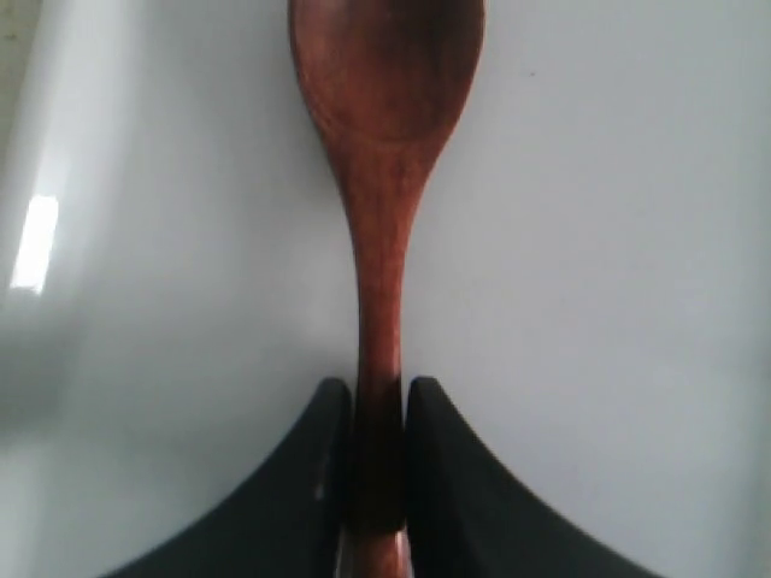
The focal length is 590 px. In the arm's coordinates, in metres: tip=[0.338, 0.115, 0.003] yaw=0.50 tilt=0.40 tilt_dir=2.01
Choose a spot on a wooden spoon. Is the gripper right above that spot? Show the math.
Wooden spoon: pixel (387, 66)
Where the gripper would land: (380, 422)
Offset right in the image ≈ 0.000 m
Offset up in the image ≈ 0.068 m
Image right, in the arm's axes = (cos(yaw), sin(yaw)) = (cos(0.50), sin(0.50)) = (0.878, 0.479)
Image up, in the arm's axes = (-sin(yaw), cos(yaw)) = (-0.479, 0.878)
Move = offset right * image right + offset up * image up = 0.000 * (0.878, 0.479) + 0.068 * (-0.479, 0.878) = (-0.033, 0.060) m
New position = tip + move = (0.338, 0.115) + (-0.033, 0.060) = (0.305, 0.175) m
Distance to move = sqrt((-0.033)^2 + 0.060^2) = 0.068 m
Lined up (within 0.02 m)? 0.068 >= 0.02, so no
